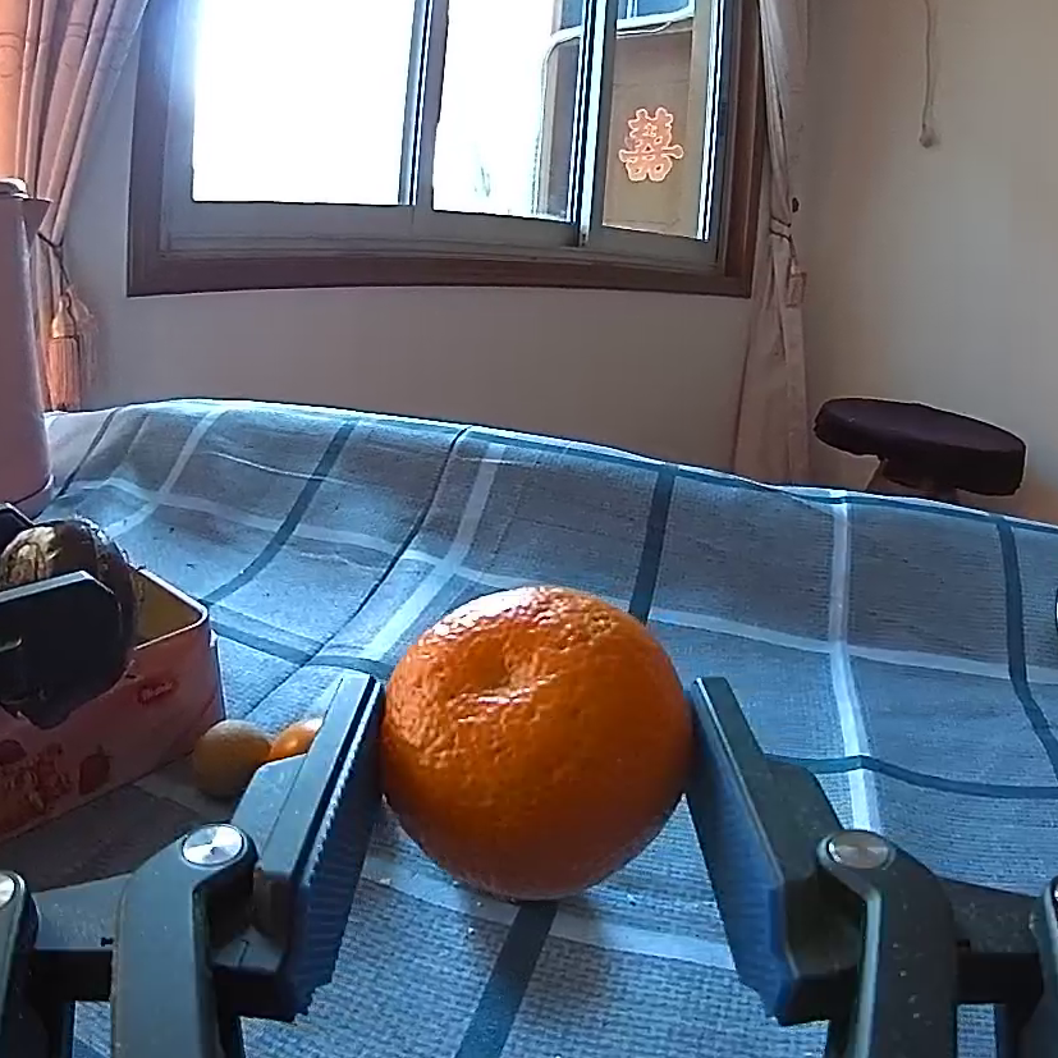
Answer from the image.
A gripper closing on the large orange needs an opening of about 4 centimetres.
Seen from the camera, the large orange lies at a depth of 10 centimetres.
